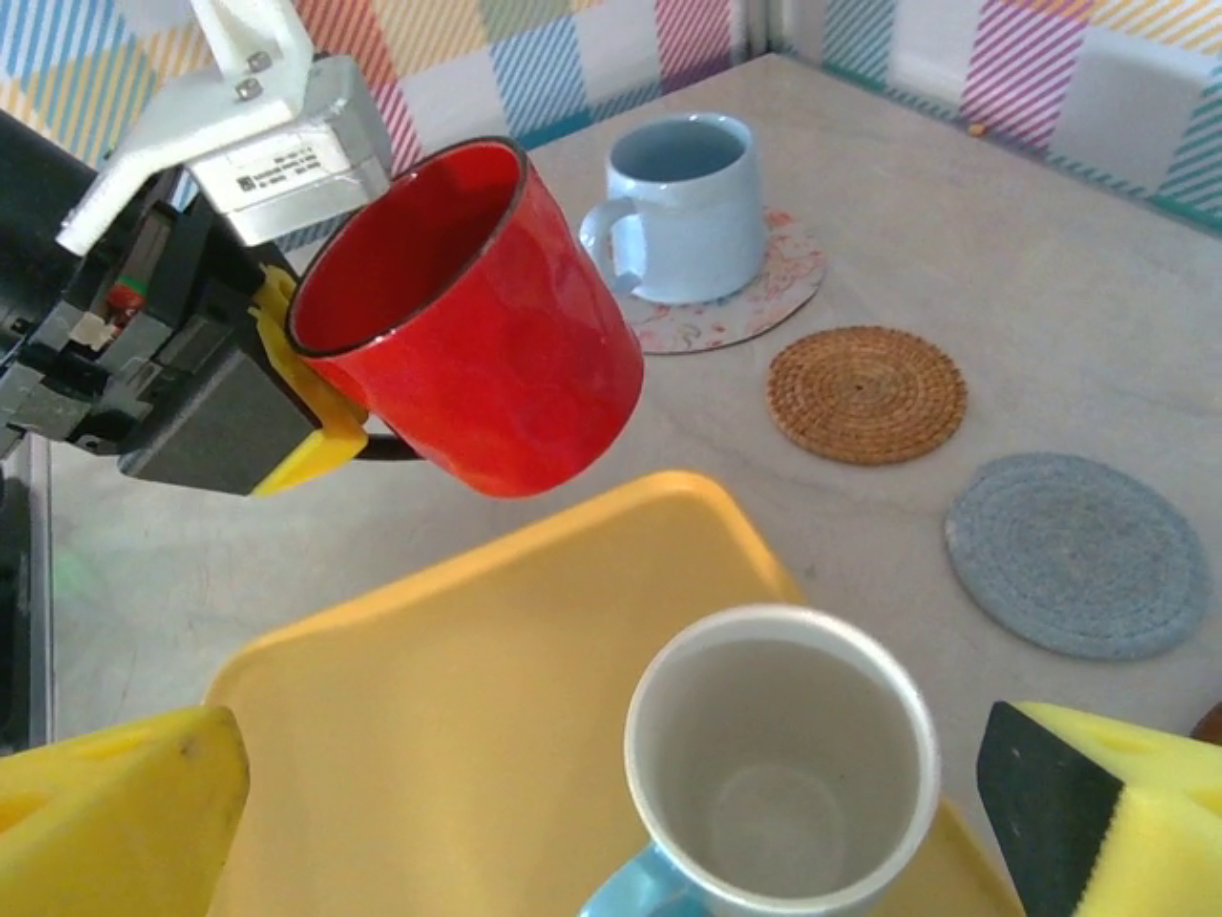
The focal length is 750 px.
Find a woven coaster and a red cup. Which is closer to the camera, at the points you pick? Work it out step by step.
Woven coaster: pixel (869, 392), depth: about 41.5 cm
Red cup: pixel (470, 318), depth: about 19.4 cm
Compare the depths: 19.4 < 41.5
Closer: red cup
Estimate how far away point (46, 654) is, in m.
0.392
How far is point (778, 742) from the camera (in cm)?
27.7
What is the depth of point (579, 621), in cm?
35.3
